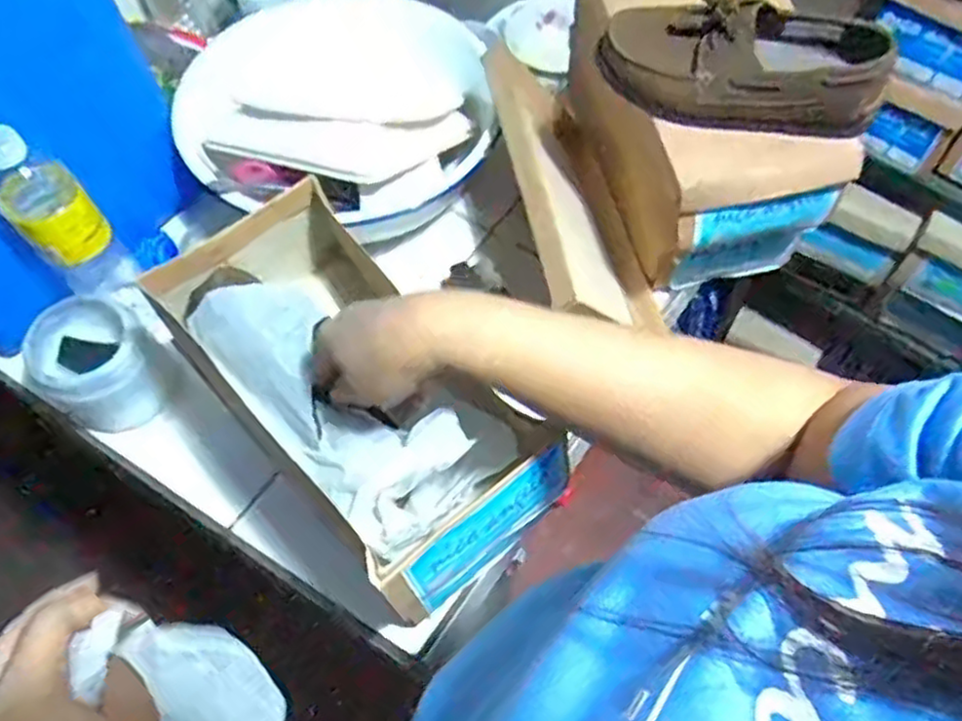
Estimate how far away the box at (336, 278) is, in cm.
50.4
